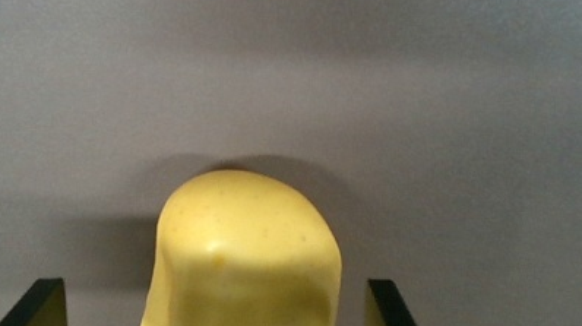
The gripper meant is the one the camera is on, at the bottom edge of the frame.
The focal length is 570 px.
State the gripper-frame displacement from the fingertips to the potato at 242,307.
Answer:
right by 0.008m, up by 0.015m, back by 0.024m
